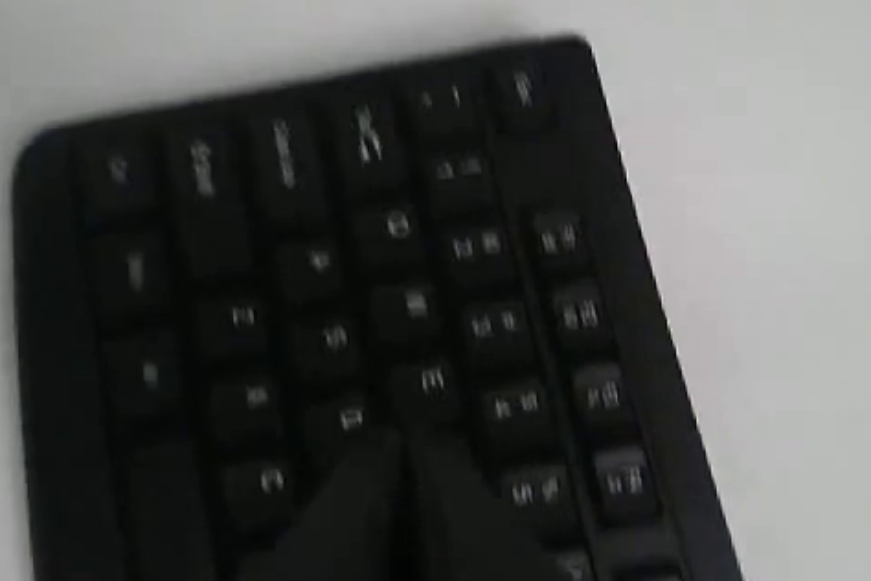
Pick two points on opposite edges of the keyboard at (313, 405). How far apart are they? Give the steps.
Real span: about 14.2 cm
Edges: (27, 441), (674, 360)
Apparent span = sqrt((674 - 27)^2 + (441 - 360)^2) = 652 px
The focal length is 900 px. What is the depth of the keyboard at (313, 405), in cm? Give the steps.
Distance = focal length * real span / apparent span = 900 * 14.2 / 652 = 19.6 cm
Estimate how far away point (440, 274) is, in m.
0.20
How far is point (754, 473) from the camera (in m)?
0.21
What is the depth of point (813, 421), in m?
0.22
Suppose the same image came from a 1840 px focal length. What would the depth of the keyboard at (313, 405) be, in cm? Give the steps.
Distance = focal length * real span / apparent span = 1840 * 14.2 / 652 = 40.1 cm
